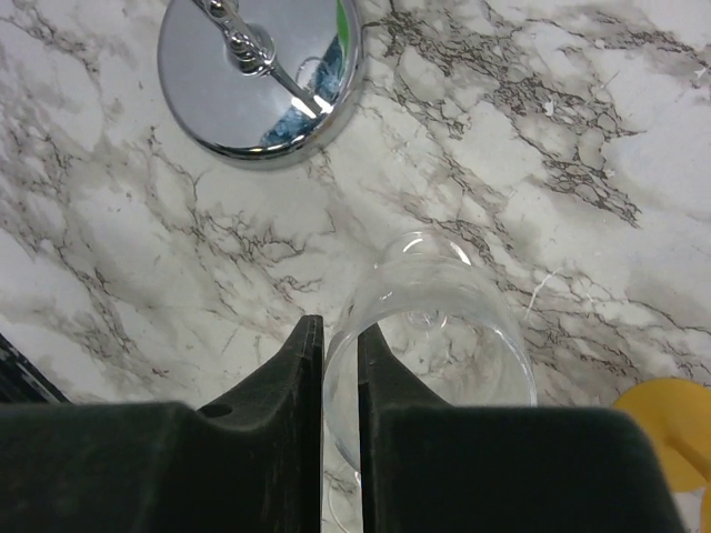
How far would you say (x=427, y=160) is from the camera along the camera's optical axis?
28.8 cm

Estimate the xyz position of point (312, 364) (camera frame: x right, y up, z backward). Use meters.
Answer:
(-0.011, -0.022, -0.100)

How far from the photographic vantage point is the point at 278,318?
12.40 inches

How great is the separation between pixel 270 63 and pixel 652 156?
0.25 m

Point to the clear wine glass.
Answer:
[444,334]

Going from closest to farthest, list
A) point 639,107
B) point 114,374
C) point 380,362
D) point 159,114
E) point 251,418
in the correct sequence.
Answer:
point 251,418
point 380,362
point 639,107
point 159,114
point 114,374

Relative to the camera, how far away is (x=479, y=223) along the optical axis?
0.28 meters

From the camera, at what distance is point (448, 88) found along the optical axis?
0.28 m

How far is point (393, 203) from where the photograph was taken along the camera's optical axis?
0.29 m

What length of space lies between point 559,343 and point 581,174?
109 mm

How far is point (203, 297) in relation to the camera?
0.32 meters

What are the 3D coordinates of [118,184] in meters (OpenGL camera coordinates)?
(-0.184, 0.065, -0.330)

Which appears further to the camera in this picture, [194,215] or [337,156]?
[194,215]

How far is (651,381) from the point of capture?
0.893ft

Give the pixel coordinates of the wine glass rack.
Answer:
(262, 78)

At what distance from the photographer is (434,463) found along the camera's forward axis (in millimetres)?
31

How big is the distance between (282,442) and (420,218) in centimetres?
24.3

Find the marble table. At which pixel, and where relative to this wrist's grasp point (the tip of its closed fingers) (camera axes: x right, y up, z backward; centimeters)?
(578, 133), offset (14.3, 10.4, -12.1)

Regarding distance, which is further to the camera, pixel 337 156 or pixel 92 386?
pixel 92 386

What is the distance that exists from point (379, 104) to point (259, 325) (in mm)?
176
